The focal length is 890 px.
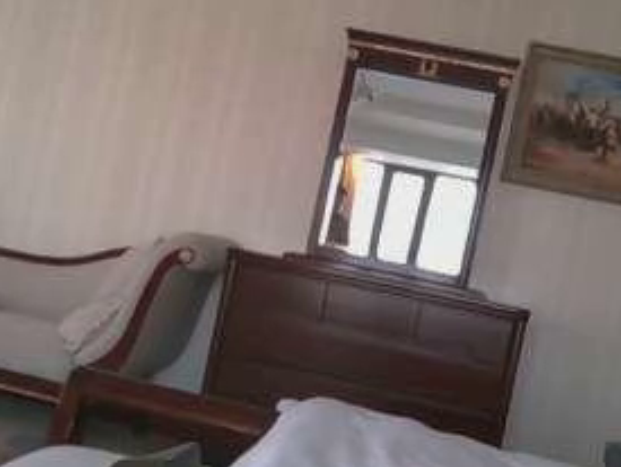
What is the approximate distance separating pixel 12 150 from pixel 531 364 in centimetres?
241.2

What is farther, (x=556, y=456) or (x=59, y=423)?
(x=556, y=456)

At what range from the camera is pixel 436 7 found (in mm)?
3741

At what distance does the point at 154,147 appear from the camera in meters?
3.877

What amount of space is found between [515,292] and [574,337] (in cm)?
30.2

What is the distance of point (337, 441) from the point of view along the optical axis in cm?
153.1

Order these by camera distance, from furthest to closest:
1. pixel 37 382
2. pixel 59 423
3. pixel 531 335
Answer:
1. pixel 531 335
2. pixel 37 382
3. pixel 59 423

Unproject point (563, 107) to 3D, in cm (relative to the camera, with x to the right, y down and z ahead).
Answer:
(104.3, -52.1, 364.3)

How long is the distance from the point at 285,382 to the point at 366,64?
137.2cm

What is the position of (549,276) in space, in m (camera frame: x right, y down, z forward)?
(0.986, 0.178, 3.627)

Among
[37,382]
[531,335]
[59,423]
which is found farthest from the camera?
[531,335]

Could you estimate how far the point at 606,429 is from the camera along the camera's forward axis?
11.631 ft

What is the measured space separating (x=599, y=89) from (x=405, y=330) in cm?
132.5

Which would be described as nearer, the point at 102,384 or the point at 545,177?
the point at 102,384

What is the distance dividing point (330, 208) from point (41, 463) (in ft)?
7.247

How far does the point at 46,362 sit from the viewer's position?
321.0 cm

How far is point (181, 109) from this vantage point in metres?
3.869

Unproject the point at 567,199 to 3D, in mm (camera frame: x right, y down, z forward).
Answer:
(1061, -139, 3631)

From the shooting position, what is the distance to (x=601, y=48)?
363.9 centimetres

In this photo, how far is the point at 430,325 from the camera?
3240mm

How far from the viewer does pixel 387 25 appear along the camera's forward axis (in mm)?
3766

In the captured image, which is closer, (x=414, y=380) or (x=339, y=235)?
(x=414, y=380)

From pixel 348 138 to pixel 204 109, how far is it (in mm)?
641
